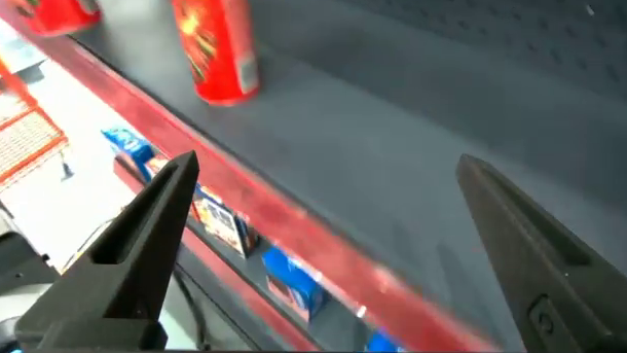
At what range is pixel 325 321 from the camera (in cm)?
59.9

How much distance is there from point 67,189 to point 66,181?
0.051m

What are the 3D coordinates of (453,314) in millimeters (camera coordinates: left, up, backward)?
(-88, -86, -213)

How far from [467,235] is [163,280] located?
0.217 m

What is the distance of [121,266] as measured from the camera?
0.240 feet

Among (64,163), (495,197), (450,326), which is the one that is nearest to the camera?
(495,197)

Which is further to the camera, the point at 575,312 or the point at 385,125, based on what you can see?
the point at 385,125

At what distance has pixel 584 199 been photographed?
0.868 feet

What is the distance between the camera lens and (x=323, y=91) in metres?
0.349

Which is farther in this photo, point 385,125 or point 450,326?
point 385,125

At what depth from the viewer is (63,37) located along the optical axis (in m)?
0.425

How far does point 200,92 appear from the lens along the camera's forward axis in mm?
329

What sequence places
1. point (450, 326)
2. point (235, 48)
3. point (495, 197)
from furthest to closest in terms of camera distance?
point (235, 48)
point (450, 326)
point (495, 197)

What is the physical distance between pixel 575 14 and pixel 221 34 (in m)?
0.369

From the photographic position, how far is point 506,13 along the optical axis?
396mm

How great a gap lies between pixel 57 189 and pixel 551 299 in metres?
1.908

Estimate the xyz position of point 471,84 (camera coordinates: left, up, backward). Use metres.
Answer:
(-0.164, 0.095, -0.353)

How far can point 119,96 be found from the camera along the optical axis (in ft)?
1.219

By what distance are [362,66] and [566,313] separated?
1.115 ft

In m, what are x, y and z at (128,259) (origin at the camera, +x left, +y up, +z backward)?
(0.042, -0.019, -0.075)

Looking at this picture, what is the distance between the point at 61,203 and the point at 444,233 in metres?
1.741

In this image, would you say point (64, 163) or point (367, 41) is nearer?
point (367, 41)

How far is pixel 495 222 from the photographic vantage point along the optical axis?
9.8 cm
